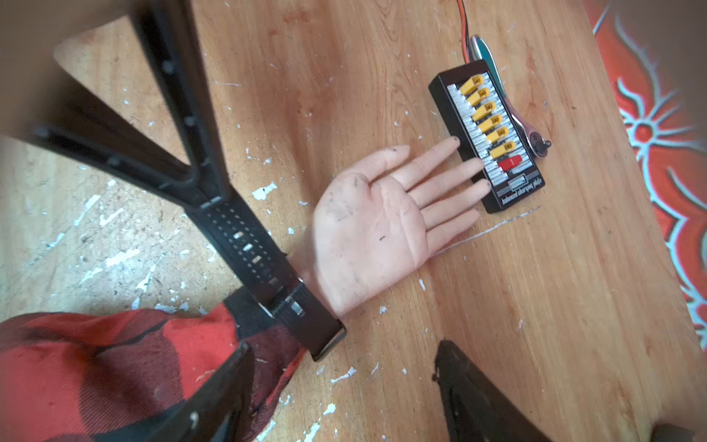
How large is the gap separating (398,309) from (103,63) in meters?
0.299

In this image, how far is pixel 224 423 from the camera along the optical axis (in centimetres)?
7.7

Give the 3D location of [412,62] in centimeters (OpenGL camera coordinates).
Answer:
(7.2, 15.4, -26.6)

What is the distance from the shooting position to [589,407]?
250 millimetres

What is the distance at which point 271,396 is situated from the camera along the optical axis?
0.432 ft

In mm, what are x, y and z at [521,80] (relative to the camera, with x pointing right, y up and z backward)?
(216, 155, -304)

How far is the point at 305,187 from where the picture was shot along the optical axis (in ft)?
0.702

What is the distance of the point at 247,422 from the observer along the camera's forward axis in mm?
91

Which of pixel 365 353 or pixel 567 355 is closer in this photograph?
pixel 365 353

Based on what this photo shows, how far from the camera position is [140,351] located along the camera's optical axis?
0.380 feet

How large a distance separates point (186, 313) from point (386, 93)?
250 millimetres

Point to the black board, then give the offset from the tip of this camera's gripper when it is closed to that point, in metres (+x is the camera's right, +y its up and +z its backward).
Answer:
(488,137), offset (0.145, 0.124, -0.156)

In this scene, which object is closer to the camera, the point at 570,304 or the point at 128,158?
the point at 128,158

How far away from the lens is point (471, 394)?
2.86 inches

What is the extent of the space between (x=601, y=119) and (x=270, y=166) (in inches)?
17.01

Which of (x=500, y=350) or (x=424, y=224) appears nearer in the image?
(x=424, y=224)

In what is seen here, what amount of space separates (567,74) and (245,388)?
470 millimetres

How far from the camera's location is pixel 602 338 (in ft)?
0.880
